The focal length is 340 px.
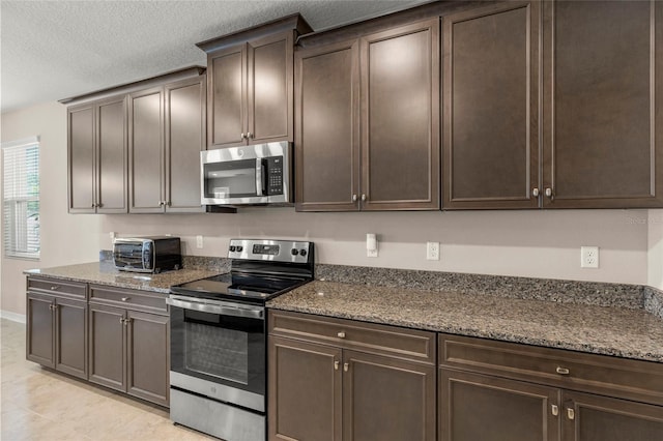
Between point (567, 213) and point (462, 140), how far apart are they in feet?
2.40

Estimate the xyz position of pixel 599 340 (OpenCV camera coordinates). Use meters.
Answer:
(1.05, 0.47, 1.33)

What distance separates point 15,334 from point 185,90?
12.4 feet

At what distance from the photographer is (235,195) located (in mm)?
2410

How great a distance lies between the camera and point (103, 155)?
10.3 ft

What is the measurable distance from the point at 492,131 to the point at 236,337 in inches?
72.8

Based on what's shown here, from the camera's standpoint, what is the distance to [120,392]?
2686 millimetres

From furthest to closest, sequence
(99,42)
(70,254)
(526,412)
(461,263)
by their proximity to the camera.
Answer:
1. (70,254)
2. (99,42)
3. (461,263)
4. (526,412)

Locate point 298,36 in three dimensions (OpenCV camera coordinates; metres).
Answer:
(-0.22, -1.22, 2.24)

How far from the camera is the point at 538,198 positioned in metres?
1.66

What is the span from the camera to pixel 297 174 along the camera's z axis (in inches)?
88.5

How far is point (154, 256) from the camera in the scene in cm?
282

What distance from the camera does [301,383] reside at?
6.10 ft

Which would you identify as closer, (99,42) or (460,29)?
(460,29)

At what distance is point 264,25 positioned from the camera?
7.43 ft

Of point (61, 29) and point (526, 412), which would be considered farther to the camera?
point (61, 29)

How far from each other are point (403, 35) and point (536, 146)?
0.95 meters

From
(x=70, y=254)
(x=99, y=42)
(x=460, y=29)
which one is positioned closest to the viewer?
(x=460, y=29)

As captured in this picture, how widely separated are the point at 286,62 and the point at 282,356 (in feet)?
6.07

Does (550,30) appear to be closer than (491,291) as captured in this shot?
Yes

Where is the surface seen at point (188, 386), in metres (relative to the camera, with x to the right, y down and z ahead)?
(-0.94, 1.09, 2.21)

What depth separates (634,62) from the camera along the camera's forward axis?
150 centimetres

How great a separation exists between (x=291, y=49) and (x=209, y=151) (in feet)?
3.06
